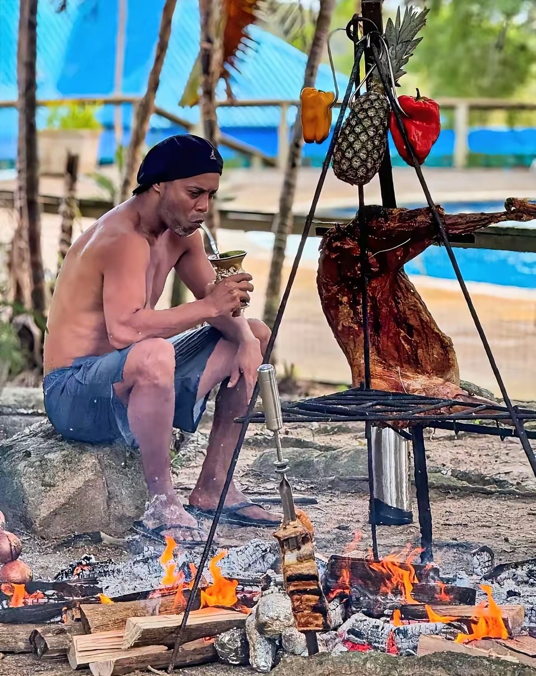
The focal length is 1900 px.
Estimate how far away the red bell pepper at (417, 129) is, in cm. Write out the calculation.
Edge pixels: (412, 96), (412, 166)
Physical size ~ 25.1 cm
Size in the image = 166 - 96 = 70 px
Depth = focal length * physical size / size in the image = 1900 * 25.1 / 70 = 681.3 cm
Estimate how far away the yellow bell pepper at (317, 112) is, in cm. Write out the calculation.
Edge pixels: (318, 89), (311, 143)
Physical size ~ 19.4 cm
Size in the image = sqrt((318 - 311)**2 + (143 - 89)**2) = 54 px
Depth = focal length * physical size / size in the image = 1900 * 19.4 / 54 = 682.6 cm
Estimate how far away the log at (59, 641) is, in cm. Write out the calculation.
Edge pixels: (28, 638), (83, 632)
Physical size ~ 18.9 cm
Size in the image = sqrt((83 - 28)**2 + (638 - 632)**2) = 55 px
Depth = focal length * physical size / size in the image = 1900 * 18.9 / 55 = 652.9 cm
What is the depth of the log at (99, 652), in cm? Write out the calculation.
Edge pixels: (67, 655), (125, 648)
Physical size ~ 19.4 cm
Size in the image = sqrt((125 - 67)**2 + (655 - 648)**2) = 58 px
Depth = focal length * physical size / size in the image = 1900 * 19.4 / 58 = 635.5 cm
